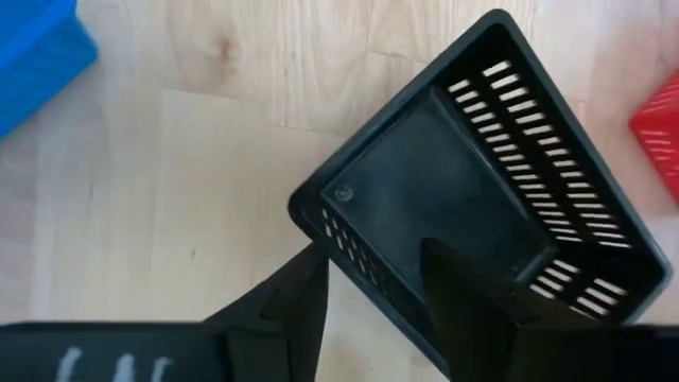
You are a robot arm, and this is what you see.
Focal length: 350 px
forward end effector travel left to the black basket at column 470, row 169: 9 centimeters
Hand cam up/down from the gripper's centerline for the blue basket at column 48, row 48: up
L/R offset from the fingertips to the black basket at column 470, row 169: 6 centimeters right
the blue basket at column 48, row 48 horizontal side vs hand: left
